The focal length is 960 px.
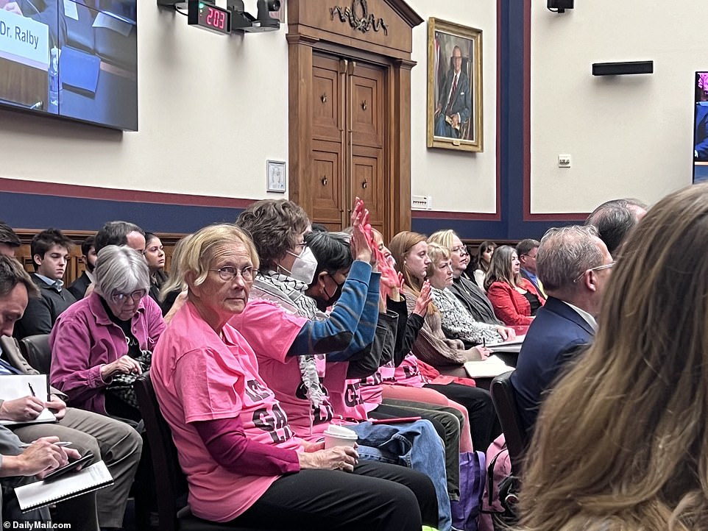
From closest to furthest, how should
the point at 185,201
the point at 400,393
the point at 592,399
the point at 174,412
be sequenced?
the point at 592,399, the point at 174,412, the point at 400,393, the point at 185,201

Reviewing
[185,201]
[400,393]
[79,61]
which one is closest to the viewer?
[400,393]

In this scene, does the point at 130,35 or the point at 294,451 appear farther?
the point at 130,35

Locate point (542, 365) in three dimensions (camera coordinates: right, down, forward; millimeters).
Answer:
(558, 296, 2842)

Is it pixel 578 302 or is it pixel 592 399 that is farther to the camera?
pixel 578 302

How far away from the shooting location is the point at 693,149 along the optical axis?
10.8 meters

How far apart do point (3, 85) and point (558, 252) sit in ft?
12.8

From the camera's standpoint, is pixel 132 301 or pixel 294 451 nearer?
pixel 294 451

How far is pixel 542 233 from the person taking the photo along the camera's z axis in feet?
37.8

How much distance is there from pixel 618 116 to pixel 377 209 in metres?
3.59

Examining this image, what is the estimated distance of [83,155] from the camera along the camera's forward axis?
21.7 feet

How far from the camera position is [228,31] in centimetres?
748

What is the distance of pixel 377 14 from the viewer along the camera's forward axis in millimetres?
9367

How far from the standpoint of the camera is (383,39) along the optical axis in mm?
9461

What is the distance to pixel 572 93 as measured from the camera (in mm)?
11547

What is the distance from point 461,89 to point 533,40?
1.46 meters

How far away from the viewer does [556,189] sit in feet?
38.2

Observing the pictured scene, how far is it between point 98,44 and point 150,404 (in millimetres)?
4362

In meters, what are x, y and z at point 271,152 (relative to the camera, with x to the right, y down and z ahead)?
(-0.72, -0.98, 8.33)

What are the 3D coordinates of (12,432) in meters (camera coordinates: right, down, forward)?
(-1.11, 0.54, 3.11)

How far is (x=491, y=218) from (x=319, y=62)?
3512mm

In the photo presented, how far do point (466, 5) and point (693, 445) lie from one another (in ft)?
34.3

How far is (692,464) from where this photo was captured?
0.96 m
